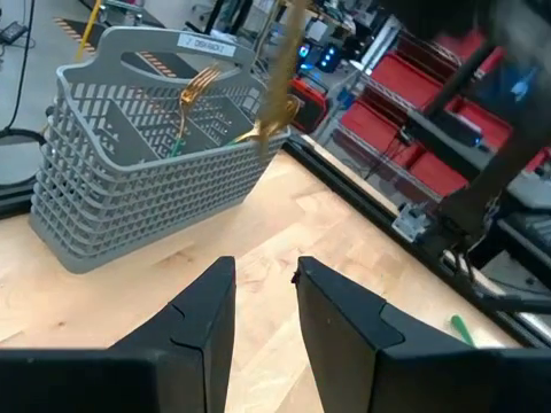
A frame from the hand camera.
gap between jaw tips and the basket @ (121, 194)?
Answer: approximately 223 millimetres
How far ahead along the tool axis is the fork @ (210, 73) from the TCP?
Answer: approximately 357 millimetres
How far is the fork @ (210, 73) displaced sideways from the gripper fingers?
Answer: left: 39 millimetres
wrist camera: gripper needs up or down to point at the fork @ (210, 73)?
Answer: up
